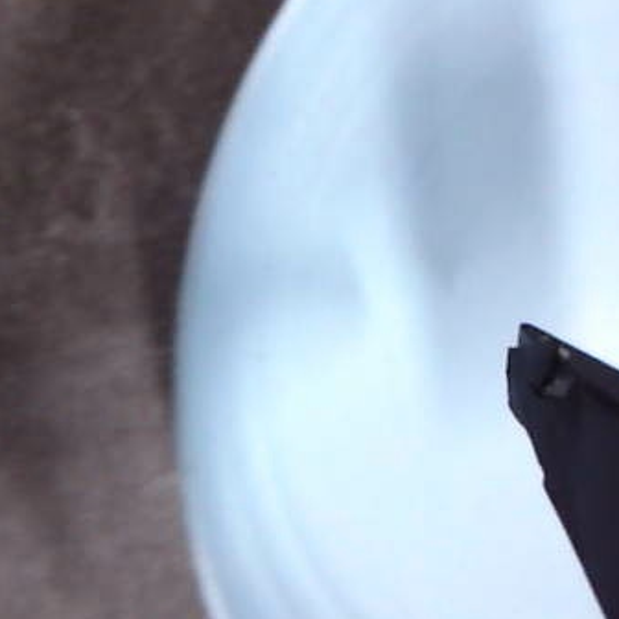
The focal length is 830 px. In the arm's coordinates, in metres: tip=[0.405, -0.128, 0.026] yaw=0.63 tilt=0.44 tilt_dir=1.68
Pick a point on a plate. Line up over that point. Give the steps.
Plate: pixel (522, 102)
Spot straight below the gripper: (221, 348)
Error right in the picture ≈ 0.060 m
Error up in the picture ≈ 0.043 m
Picture right, in the arm's axes = (cos(yaw), sin(yaw)) = (cos(0.63), sin(0.63)) = (0.808, 0.589)
Picture up, in the arm's axes = (-sin(yaw), cos(yaw)) = (-0.589, 0.808)
Move = error right * picture right + error up * picture up = 0.060 * (0.808, 0.589) + 0.043 * (-0.589, 0.808) = (0.023, 0.070) m
Target = tip + move = (0.405, -0.128) + (0.023, 0.070) = (0.428, -0.058) m
Distance to move = sqrt(0.023^2 + 0.070^2) = 0.074 m
Already lined up (within 0.02 m)? 0.074 >= 0.02, so no
